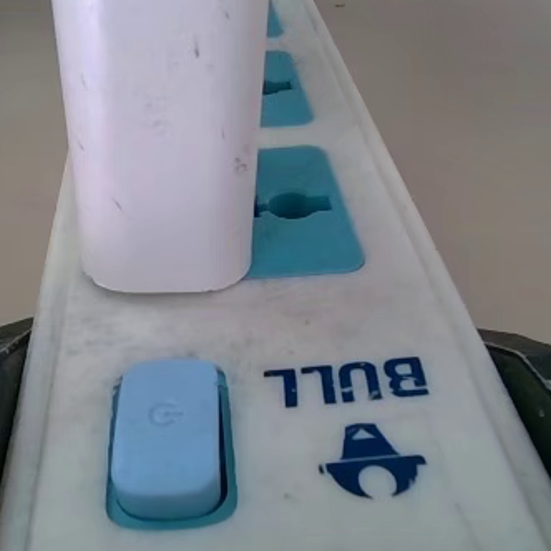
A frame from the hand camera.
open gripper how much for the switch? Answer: 1.1 cm
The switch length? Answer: 1.7 cm
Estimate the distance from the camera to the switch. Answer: 6.7 cm
